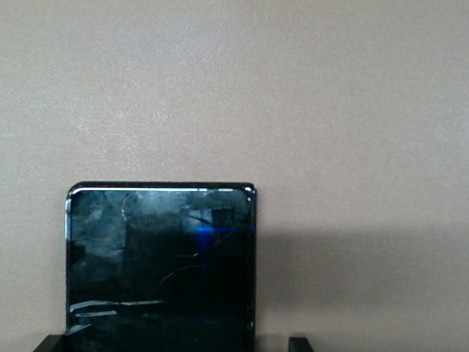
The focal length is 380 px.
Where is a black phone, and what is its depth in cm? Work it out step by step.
Location: (161, 252)
Opposite edges: (67, 311), (254, 311)
Span in the image = 254 − 67 = 187 px
Real span ≈ 7.1 cm
Distance from the camera = focal length × real span ÷ span in the image = 380 × 7.1 ÷ 187 = 14.4 cm
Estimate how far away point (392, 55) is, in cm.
15.0
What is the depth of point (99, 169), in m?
0.153
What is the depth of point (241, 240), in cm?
14.1
